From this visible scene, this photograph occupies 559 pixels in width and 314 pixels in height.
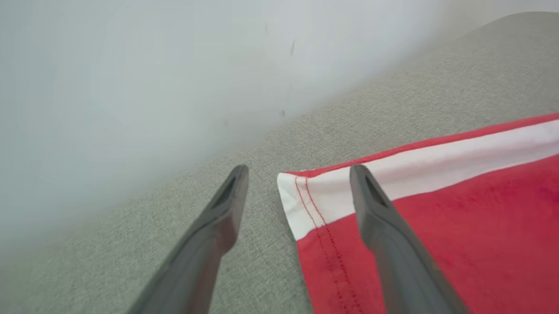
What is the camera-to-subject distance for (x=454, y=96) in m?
0.215

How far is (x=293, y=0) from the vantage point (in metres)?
0.323

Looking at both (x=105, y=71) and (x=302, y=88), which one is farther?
(x=302, y=88)

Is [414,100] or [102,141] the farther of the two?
[102,141]

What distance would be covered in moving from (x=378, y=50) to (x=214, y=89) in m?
0.315

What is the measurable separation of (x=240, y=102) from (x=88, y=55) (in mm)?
164

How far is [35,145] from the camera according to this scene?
241 millimetres

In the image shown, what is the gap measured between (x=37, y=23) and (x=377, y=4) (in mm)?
427

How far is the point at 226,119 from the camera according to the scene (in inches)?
13.64

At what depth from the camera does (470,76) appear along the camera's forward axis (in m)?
0.242

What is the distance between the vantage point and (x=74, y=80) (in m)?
0.237

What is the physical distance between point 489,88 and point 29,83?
1.312 ft

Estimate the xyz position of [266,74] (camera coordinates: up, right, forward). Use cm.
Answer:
(11.1, -1.8, 35.2)

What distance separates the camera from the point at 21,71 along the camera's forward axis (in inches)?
8.37

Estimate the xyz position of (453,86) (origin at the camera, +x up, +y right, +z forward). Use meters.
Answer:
(0.067, 0.163, 0.231)

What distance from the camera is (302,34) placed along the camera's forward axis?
1.161ft

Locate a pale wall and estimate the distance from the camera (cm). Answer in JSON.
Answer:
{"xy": [114, 42], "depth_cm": 24.2}

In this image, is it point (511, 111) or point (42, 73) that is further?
point (42, 73)
